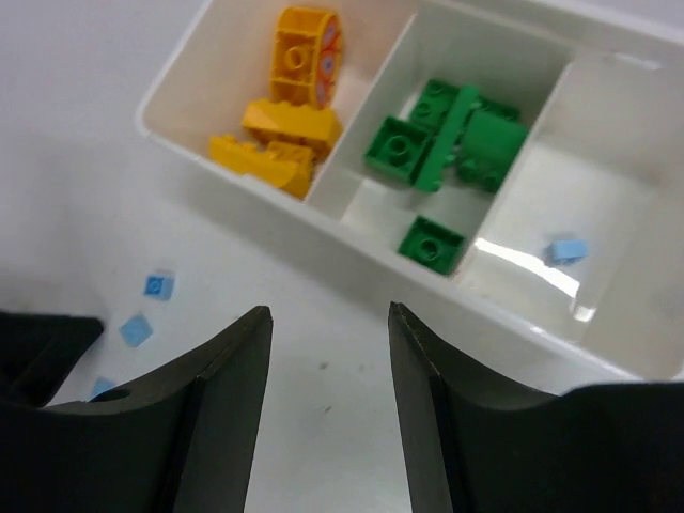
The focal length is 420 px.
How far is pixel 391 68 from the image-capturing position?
0.774 ft

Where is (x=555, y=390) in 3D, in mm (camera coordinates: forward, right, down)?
(240, 121, 75)

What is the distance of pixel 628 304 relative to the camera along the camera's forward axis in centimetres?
21.1

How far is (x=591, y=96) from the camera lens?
21.9cm

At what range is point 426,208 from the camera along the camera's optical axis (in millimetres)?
272

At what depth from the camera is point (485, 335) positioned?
0.833ft

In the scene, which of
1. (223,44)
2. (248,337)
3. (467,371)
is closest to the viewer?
(467,371)

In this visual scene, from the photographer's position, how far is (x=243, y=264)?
11.73 inches

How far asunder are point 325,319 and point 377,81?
0.483 ft

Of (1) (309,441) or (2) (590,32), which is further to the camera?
(1) (309,441)

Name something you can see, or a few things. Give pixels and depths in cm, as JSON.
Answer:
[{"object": "white tray", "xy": [502, 310], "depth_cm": 16.6}]

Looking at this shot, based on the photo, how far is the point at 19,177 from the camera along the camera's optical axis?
36.0cm

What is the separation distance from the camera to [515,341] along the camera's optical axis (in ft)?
0.819

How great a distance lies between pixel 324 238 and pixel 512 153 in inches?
5.08

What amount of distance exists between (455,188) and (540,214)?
0.174ft

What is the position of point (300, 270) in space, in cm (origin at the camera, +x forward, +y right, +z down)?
(28.7, -2.9, 0.8)

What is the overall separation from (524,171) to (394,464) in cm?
19.6

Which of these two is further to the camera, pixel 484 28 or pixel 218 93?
pixel 218 93
